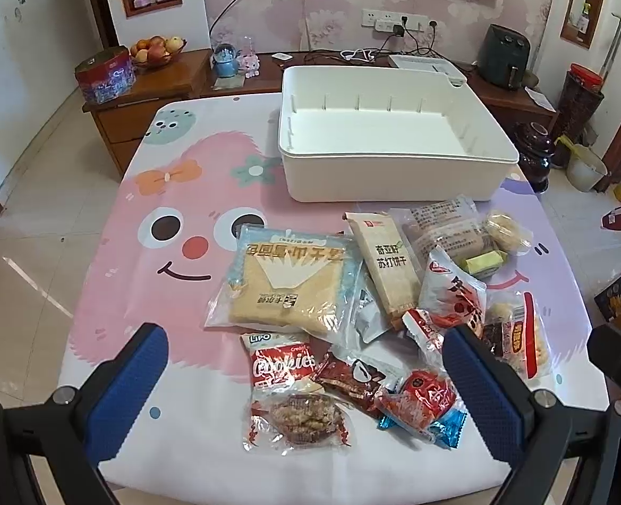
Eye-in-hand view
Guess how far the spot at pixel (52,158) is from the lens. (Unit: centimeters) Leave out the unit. 156.0
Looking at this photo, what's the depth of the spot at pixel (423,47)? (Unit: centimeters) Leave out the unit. 134.6
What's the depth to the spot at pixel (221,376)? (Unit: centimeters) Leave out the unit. 28.0
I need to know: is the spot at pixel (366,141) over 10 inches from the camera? yes
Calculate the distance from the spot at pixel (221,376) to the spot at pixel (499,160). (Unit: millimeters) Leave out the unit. 385
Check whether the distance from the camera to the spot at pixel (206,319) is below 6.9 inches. no
